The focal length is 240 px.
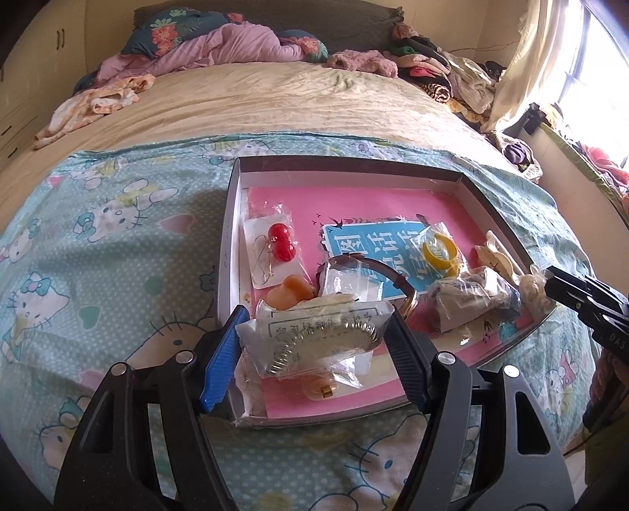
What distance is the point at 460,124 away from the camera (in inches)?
27.01

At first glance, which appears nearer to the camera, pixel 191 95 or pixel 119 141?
pixel 119 141

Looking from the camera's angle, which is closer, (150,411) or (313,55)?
(150,411)

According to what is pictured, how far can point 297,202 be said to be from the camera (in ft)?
0.782

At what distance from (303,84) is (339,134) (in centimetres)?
42.4

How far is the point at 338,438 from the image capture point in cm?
11.1

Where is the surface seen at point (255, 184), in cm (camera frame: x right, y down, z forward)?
(-6.1, -6.9, 24.1)

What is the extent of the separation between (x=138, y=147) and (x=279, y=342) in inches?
15.12

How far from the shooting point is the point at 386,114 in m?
0.536

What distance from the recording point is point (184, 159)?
0.271m

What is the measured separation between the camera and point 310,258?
196 mm

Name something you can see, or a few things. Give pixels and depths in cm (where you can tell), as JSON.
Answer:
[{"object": "bag", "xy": [438, 252], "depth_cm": 20.1}, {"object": "shallow box lid", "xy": [338, 167], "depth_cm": 25.2}, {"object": "silver bracelet", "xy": [326, 342]}, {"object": "watch", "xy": [409, 300], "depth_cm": 14.6}, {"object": "Hello Kitty blanket", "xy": [98, 275]}, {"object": "beige bedspread", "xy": [275, 98], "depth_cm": 48.2}]

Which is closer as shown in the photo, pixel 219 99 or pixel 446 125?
pixel 219 99

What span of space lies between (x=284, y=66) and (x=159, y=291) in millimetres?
1170

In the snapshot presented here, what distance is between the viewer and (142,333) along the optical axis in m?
0.133

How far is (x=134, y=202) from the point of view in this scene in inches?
8.17

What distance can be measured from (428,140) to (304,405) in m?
0.559

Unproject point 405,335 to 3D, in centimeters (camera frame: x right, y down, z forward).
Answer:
(3.6, 3.4, 8.7)
